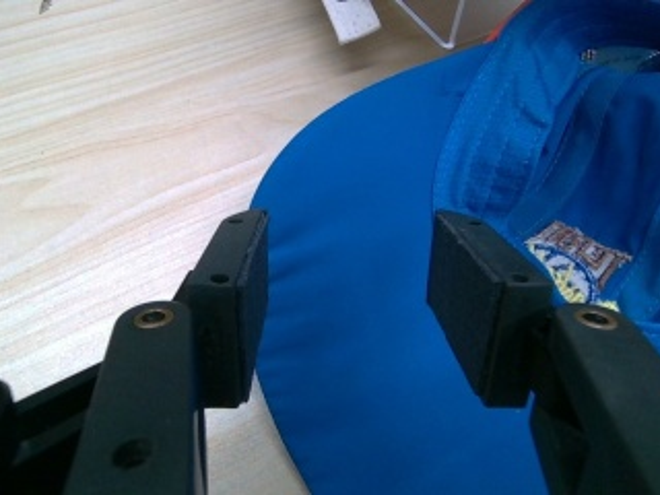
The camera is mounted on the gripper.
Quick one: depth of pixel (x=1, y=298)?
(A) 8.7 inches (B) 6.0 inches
B
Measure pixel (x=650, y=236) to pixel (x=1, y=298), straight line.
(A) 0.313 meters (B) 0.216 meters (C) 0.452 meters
B
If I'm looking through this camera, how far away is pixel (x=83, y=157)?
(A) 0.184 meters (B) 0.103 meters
A
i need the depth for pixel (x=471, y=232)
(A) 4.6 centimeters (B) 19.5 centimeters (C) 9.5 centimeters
C
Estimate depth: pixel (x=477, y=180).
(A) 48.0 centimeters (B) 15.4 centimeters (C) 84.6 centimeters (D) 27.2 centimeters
B
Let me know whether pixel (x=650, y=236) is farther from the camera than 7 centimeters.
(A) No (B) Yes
B
